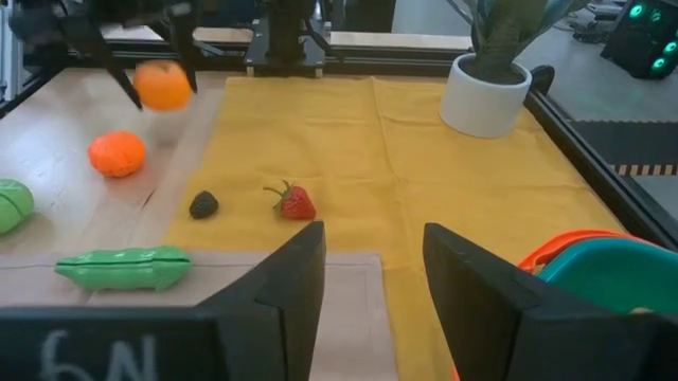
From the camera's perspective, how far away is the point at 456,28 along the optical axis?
2.945m

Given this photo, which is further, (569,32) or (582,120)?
(569,32)

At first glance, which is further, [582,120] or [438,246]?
[582,120]

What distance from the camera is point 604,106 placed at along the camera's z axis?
91.12 inches

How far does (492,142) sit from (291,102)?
0.276 meters

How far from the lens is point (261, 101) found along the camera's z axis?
19.29 inches

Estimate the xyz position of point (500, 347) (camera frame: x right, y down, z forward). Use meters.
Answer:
(0.031, 0.030, 0.065)

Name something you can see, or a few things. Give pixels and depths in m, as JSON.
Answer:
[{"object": "dark berry", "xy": [203, 204], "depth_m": 0.324}, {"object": "strawberry", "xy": [295, 201], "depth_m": 0.320}]

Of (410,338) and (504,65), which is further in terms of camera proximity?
(504,65)

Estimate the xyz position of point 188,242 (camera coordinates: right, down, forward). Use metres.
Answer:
(-0.132, 0.048, 0.306)

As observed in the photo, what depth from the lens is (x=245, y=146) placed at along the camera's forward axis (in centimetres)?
41.2

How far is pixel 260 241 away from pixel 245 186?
0.248 feet

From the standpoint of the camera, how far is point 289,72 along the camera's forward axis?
1.792 feet

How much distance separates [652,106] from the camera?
7.685 feet

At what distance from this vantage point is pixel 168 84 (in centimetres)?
34.0

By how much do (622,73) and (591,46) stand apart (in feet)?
1.925

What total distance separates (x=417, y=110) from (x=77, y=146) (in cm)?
43.2

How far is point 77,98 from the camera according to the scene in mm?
478
